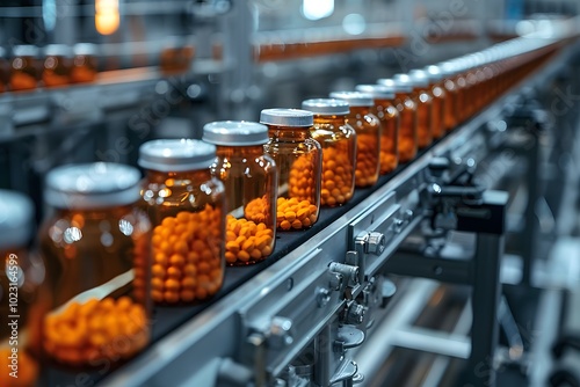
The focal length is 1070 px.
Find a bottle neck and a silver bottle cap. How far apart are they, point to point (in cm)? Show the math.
Bottle neck: at (176, 177), depth ≈ 63.8 cm
Silver bottle cap: at (176, 155), depth ≈ 61.8 cm
Difference across the image ≈ 1.3 cm
Depth difference = 63.8 − 61.8 = 2.0 cm
Straight-line distance = √(difference across the image² + depth difference²) = √(1.3² + 2.0²) = 2.4 cm
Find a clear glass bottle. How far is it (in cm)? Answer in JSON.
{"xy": [95, 267], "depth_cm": 57.2}
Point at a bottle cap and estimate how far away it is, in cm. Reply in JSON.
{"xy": [92, 185], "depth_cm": 55.1}
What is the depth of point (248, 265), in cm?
71.2
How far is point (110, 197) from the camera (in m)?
0.56
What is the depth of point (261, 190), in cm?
72.9
